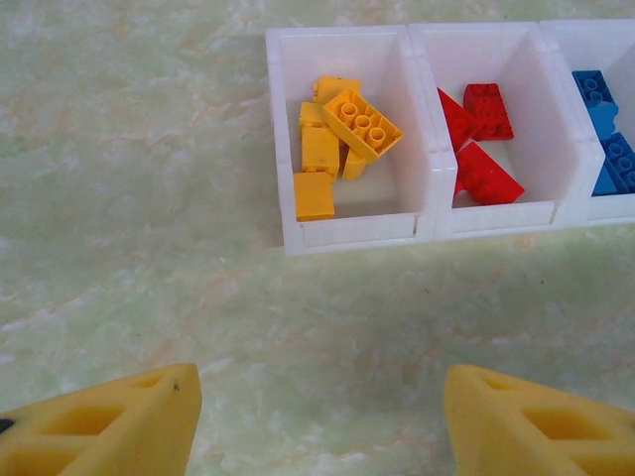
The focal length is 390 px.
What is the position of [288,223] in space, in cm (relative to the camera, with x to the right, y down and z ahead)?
(-2.2, -1.0, 29.1)

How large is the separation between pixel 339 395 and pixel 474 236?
0.168 metres

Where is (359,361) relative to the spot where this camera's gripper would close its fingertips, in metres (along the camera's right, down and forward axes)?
(0.033, 0.069, 0.216)

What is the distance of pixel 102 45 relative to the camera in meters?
0.396

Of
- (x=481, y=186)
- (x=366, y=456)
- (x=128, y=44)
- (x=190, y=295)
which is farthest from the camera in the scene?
(x=128, y=44)

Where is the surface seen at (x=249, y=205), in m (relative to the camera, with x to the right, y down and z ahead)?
(-0.061, -0.028, 0.349)

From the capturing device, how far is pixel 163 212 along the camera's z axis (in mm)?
340

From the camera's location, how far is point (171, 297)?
1.037 ft

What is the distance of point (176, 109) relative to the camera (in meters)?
0.377

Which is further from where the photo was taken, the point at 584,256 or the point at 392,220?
the point at 584,256

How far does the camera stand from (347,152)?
14.24 inches

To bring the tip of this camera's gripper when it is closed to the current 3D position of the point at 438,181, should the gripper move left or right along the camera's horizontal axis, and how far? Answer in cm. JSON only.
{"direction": "right", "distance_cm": 8.9}

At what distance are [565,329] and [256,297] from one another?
266mm

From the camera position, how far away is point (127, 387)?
0.077m

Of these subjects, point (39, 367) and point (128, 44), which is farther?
point (128, 44)

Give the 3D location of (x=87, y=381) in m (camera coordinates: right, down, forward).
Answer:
(-0.173, 0.108, 0.290)

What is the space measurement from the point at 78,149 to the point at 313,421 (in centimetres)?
31.4

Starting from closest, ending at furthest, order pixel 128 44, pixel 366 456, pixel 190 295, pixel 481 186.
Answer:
pixel 366 456 < pixel 190 295 < pixel 481 186 < pixel 128 44

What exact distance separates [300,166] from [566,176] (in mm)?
224

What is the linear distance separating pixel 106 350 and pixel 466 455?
29.4 cm

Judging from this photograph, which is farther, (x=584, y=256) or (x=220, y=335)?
(x=584, y=256)

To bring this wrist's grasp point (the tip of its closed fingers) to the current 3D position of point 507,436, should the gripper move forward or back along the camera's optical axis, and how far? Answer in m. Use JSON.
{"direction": "back", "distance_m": 0.031}

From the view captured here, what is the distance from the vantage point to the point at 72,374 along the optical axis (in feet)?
0.955

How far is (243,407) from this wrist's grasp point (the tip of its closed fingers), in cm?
22.8

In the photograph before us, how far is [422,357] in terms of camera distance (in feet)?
1.036

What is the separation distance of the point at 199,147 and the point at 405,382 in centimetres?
27.5

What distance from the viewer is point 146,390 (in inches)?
2.96
